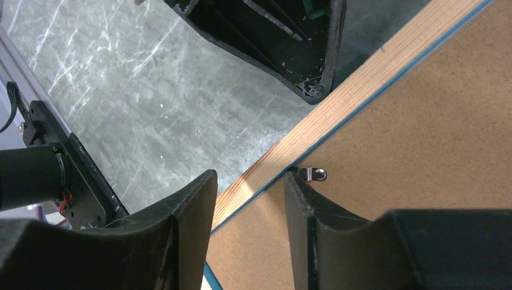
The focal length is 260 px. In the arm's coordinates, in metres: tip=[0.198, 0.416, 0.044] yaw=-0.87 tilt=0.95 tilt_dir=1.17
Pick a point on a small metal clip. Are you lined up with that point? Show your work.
Small metal clip: at (311, 173)
Where the gripper would land if lowered straight down: (261, 173)
Gap right in the image ~ 0.030 m
Gap up in the image ~ 0.002 m
Image right, in the arm's axes = (cos(yaw), sin(yaw)) = (cos(-0.87), sin(-0.87)) = (0.645, -0.764)
Image up, in the arm's axes = (-sin(yaw), cos(yaw)) = (0.764, 0.645)
Move = gap right * image right + gap up * image up = 0.030 * (0.645, -0.764) + 0.002 * (0.764, 0.645) = (0.021, -0.022) m
New position = tip + move = (0.198, 0.416) + (0.021, -0.022) = (0.219, 0.394) m
Distance to move = sqrt(0.021**2 + (-0.022)**2) = 0.030 m
Lined up (within 0.02 m)? 0.030 >= 0.02, so no
